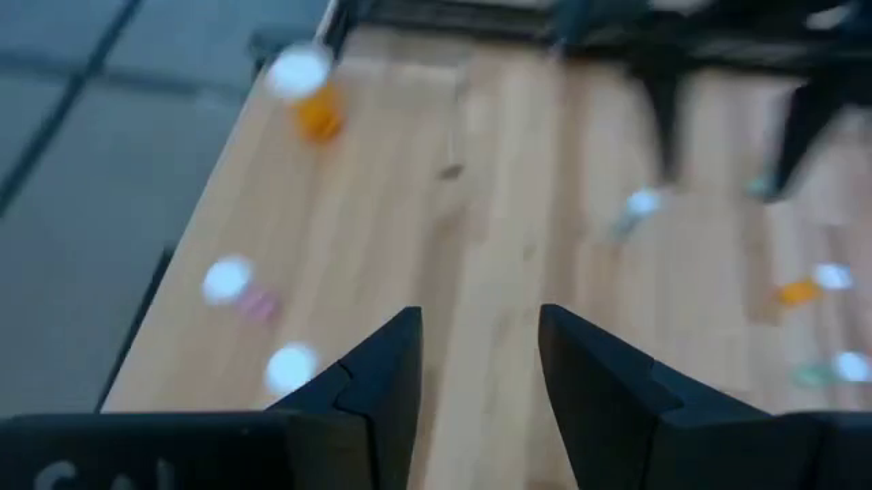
In the direction the gripper is pointing, how far off is the white cap at (297, 74) in cm? Just the number.
Answer:
27.1
How big a vertical shift, in the gripper's own frame, aims the gripper at the white cap at (297, 74) in cm?
Answer:
up by 6.7
Is the tool tip left of the white cap at (297, 74)? Reply YES or NO.
Answer:
NO
